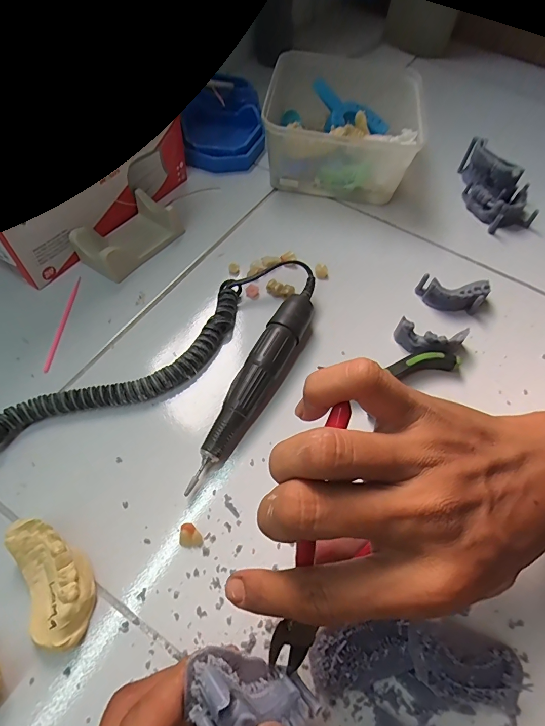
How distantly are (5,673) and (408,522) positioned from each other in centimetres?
22.7

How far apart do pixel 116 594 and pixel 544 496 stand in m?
0.23

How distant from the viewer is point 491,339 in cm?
33.9

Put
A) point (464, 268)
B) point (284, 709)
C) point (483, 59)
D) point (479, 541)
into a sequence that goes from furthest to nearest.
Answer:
point (483, 59)
point (464, 268)
point (284, 709)
point (479, 541)

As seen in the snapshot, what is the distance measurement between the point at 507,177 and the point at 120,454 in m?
0.44

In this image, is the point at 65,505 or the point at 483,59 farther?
the point at 483,59

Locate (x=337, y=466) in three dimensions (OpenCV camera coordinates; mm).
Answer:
(24, 39, 147)

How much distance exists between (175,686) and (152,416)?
0.16 m

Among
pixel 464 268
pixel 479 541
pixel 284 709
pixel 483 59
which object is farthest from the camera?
pixel 483 59

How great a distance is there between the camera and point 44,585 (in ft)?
0.73

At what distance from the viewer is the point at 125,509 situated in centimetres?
25.5

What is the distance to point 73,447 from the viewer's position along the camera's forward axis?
272 mm

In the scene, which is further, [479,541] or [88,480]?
[88,480]

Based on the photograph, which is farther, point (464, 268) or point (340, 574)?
point (464, 268)

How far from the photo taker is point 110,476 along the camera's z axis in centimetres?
26.4

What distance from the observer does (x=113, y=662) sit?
214mm

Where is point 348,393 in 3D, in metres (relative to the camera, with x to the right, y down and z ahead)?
(0.032, 0.013, 0.164)

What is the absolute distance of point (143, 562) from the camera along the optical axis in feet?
0.79

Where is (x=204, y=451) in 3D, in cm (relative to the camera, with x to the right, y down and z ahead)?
(-4.5, 5.9, 26.1)

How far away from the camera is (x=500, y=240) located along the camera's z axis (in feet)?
1.33

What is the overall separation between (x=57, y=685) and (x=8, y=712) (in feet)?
0.08

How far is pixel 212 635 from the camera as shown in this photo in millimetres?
224

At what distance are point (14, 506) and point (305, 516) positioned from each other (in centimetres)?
20.9
